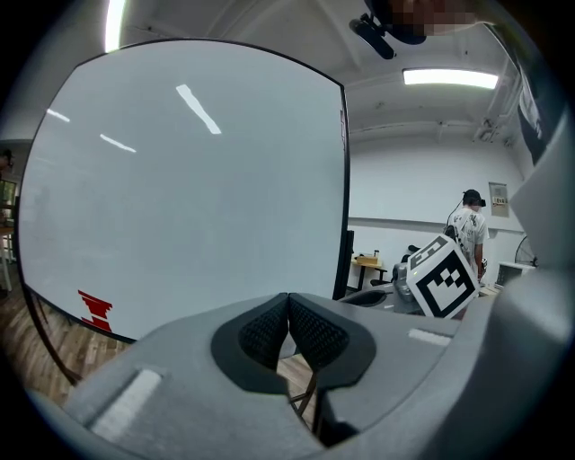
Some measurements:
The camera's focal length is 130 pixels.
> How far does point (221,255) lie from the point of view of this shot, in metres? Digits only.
0.256
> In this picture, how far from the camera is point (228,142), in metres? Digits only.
0.247
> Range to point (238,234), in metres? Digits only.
0.267
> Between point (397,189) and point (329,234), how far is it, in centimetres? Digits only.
265.3
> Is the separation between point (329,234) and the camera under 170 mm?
no
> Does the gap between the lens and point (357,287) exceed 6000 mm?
no
